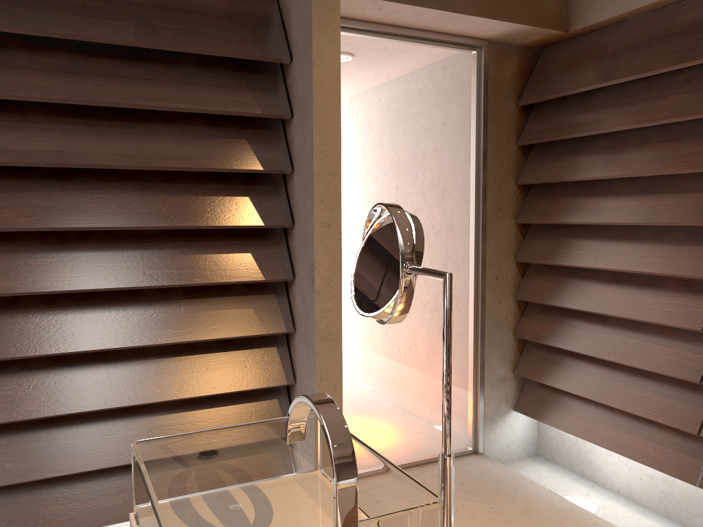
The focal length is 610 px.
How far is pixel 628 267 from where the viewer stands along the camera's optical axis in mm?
2425

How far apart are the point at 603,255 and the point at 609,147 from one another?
454 mm

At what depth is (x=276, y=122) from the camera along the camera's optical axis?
2.20 m

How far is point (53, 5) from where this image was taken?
5.97ft

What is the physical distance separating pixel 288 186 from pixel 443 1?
101 centimetres

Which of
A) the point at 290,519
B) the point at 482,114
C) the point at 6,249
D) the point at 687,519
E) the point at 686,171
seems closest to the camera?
the point at 290,519

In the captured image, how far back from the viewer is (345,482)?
25.7 inches

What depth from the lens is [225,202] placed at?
6.82 feet

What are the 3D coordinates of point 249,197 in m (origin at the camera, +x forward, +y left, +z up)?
(2.12, 0.36, 0.23)

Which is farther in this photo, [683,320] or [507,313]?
[507,313]

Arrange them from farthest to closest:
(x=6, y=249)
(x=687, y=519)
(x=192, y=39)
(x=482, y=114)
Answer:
(x=482, y=114), (x=687, y=519), (x=192, y=39), (x=6, y=249)

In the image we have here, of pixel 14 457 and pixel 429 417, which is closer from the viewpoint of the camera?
pixel 14 457

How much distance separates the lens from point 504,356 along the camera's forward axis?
304 centimetres

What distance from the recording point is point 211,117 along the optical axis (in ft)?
6.88

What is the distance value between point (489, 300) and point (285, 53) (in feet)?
5.07

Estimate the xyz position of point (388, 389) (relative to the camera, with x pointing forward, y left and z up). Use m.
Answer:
(2.78, -0.17, -0.58)

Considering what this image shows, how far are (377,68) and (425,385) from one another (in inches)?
57.7

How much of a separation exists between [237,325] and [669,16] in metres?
2.02

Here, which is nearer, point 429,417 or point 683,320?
point 683,320

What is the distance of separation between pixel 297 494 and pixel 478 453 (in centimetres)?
216

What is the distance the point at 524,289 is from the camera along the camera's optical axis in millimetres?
2993

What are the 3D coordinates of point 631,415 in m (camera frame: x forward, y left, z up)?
(2.53, -1.16, -0.63)

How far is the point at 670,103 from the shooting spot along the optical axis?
227 centimetres
